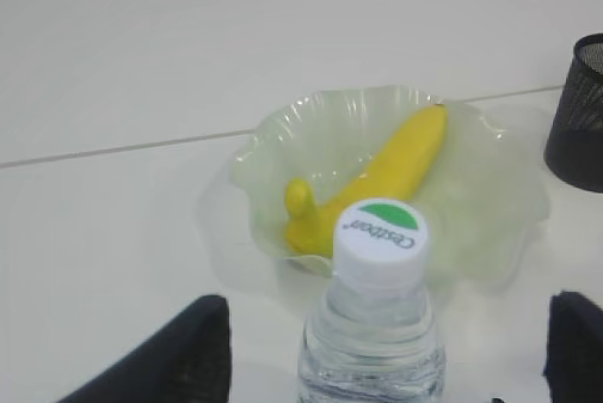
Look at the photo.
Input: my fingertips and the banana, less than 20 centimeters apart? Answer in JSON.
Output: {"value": false}
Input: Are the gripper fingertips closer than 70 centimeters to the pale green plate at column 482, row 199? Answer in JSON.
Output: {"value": true}
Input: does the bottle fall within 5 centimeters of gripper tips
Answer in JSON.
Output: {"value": false}
